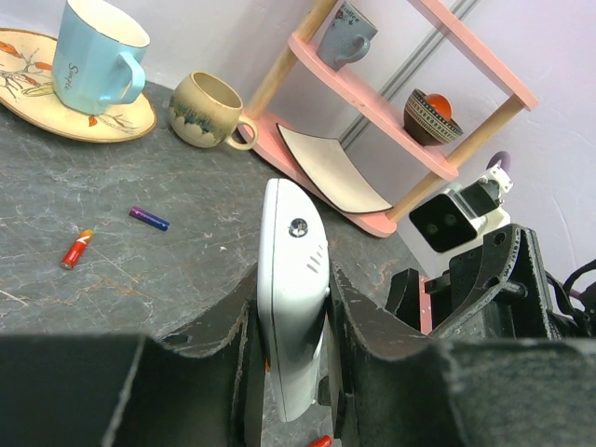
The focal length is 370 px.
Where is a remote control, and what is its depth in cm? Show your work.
Position in the image: (288, 209)
Edges: (256, 300), (326, 300)
Apparent size = 326 − 256 = 70 px
Real size ≈ 2.0 cm
Distance from the camera = focal length × real size ÷ apparent size = 370 × 2.0 ÷ 70 = 10.6 cm
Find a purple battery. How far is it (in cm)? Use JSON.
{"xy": [149, 217], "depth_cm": 40.1}
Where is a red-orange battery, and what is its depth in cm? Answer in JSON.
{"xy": [77, 249], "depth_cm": 32.3}
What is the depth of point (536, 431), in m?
0.029
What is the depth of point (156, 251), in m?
0.386
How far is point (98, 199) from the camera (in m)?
0.383
